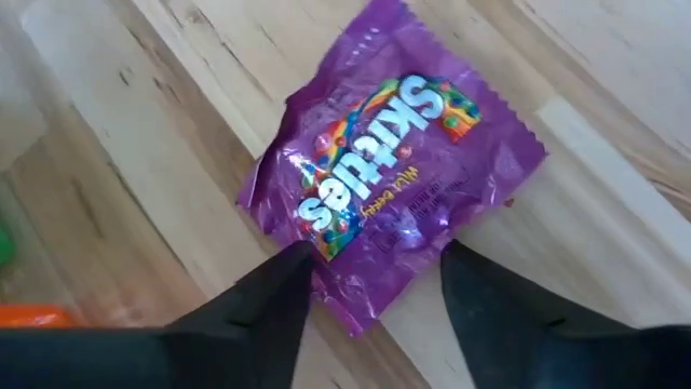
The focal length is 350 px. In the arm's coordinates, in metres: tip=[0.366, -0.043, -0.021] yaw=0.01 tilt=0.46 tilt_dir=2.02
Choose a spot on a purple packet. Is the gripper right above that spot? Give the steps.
Purple packet: at (404, 151)
Where the gripper would land: (380, 258)
Gap right in the picture ~ 0.009 m
Gap up in the picture ~ 0.028 m
Picture right, in the arm's axes = (cos(yaw), sin(yaw)) = (cos(0.01), sin(0.01)) = (1.000, 0.010)
Picture up, in the arm's axes = (-sin(yaw), cos(yaw)) = (-0.010, 1.000)
Move = gap right * picture right + gap up * picture up = 0.009 * (1.000, 0.010) + 0.028 * (-0.010, 1.000) = (0.009, 0.028) m
Target = tip + move = (0.366, -0.043) + (0.009, 0.028) = (0.375, -0.015) m
Distance to move = sqrt(0.009**2 + 0.028**2) = 0.029 m
Lined up (within 0.02 m)? 0.029 >= 0.02, so no
